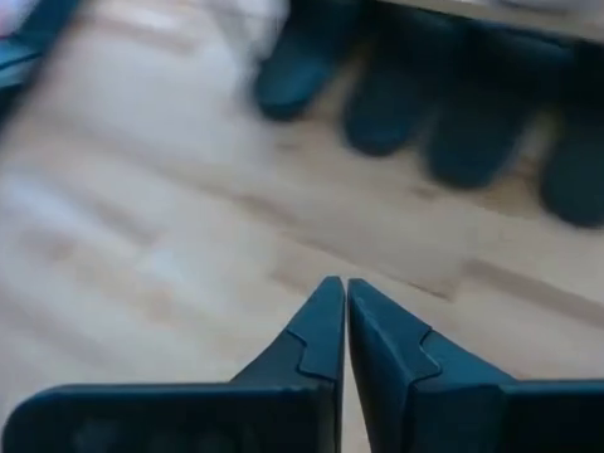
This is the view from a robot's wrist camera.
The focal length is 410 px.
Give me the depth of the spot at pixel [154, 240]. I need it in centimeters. About 41.6 cm
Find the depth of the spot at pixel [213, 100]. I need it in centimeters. About 44.8 cm
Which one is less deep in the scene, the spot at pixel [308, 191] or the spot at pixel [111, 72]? The spot at pixel [308, 191]
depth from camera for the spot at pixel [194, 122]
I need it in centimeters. About 44.6 cm
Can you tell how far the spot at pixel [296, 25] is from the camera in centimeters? About 41.1 cm
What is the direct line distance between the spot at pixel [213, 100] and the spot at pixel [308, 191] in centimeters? About 15.8 cm
